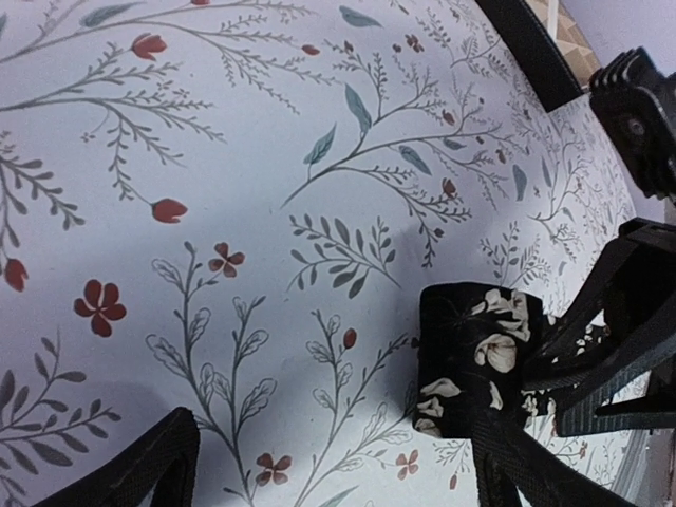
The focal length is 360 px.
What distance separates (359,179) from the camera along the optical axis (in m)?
0.16

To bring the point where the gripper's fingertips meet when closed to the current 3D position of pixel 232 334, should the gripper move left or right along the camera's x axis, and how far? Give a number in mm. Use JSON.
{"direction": "left", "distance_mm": 34}

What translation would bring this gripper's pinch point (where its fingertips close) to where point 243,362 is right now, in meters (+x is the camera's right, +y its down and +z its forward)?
(-0.031, -0.013, 0.020)

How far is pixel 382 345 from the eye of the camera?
0.14 meters

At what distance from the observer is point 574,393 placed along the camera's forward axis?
9.8cm

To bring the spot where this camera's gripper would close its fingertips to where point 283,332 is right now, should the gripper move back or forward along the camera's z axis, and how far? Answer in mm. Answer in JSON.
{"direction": "forward", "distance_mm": 30}

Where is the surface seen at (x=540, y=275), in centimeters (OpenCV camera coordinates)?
(14.5, 1.9, 22.6)

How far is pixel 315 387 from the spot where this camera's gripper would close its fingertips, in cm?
3.2

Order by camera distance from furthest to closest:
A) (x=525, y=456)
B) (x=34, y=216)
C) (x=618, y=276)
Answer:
(x=618, y=276), (x=34, y=216), (x=525, y=456)

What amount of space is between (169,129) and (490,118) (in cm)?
22.2

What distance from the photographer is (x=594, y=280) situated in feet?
0.41

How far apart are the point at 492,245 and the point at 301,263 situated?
12.5cm

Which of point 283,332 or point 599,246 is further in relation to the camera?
point 599,246

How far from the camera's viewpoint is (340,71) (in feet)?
0.56

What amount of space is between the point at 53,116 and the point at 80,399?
0.10m

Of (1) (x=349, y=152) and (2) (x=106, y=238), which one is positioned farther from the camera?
(1) (x=349, y=152)

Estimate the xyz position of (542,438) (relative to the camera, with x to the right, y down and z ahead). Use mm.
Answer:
(140, 129, 192)

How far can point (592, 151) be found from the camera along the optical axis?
39.1cm

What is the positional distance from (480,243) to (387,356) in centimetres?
9.2

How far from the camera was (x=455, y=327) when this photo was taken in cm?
13.0

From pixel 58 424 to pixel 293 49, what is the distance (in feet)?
0.60

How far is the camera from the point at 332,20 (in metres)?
0.18

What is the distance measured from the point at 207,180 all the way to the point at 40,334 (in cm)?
7.8

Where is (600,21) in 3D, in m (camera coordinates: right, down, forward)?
(0.502, -0.428, 0.459)

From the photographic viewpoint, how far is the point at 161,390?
98 millimetres

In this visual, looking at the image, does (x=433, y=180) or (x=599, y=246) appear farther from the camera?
(x=599, y=246)

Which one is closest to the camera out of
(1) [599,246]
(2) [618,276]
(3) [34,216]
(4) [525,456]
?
(4) [525,456]
